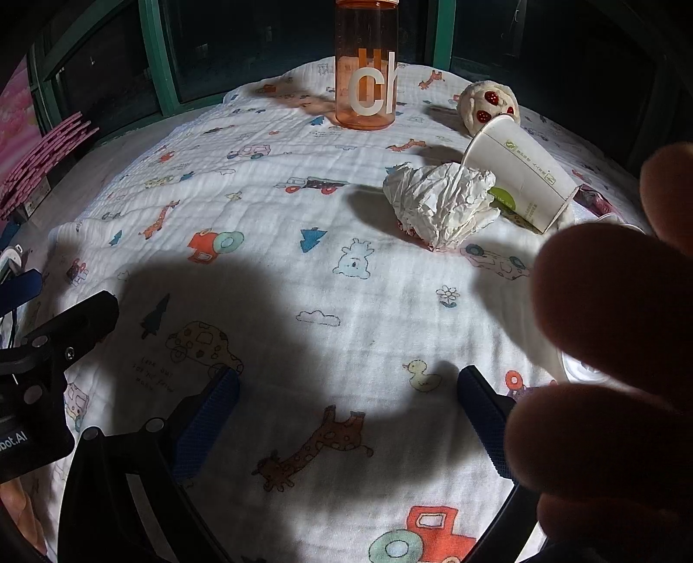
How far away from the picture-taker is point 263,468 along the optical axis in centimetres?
8.9

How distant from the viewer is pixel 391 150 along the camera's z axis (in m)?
0.23

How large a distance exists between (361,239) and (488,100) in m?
0.26

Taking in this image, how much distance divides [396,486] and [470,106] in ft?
1.20

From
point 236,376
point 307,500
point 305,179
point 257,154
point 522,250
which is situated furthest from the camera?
point 257,154

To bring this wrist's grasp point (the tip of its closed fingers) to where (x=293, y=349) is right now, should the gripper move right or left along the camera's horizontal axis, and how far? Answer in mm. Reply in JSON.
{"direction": "left", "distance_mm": 26}

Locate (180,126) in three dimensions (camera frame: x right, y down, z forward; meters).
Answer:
(-0.291, -0.297, 0.334)

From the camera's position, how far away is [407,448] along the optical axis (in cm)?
9.4

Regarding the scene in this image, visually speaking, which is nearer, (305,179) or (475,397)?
(475,397)

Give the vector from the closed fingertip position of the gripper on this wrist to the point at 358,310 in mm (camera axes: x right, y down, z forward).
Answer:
(5, -29, 2)

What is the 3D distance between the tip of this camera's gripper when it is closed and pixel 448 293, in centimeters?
6.6

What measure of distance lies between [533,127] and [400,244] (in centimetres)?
48.0

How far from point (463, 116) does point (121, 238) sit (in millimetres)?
406

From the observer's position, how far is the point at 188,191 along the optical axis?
201 mm

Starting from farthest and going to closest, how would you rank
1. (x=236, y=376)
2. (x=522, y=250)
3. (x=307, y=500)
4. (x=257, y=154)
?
(x=257, y=154) → (x=522, y=250) → (x=236, y=376) → (x=307, y=500)

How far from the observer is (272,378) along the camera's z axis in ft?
0.37

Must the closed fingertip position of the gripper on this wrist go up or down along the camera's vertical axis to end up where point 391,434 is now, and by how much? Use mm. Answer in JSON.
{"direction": "down", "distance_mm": 21}

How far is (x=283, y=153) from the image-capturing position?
0.23 meters

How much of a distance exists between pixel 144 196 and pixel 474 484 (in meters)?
0.34

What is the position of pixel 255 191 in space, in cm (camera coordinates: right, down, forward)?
(-7.2, -8.2, 19.4)

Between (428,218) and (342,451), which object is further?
(428,218)

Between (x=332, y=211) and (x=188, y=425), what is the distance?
0.15 m

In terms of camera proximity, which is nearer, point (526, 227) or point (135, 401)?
point (135, 401)

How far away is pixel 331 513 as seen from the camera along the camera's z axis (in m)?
0.08

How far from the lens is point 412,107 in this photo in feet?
1.08

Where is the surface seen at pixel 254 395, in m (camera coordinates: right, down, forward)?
(-0.041, 0.045, 0.108)

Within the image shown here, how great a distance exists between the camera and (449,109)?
13.46 inches
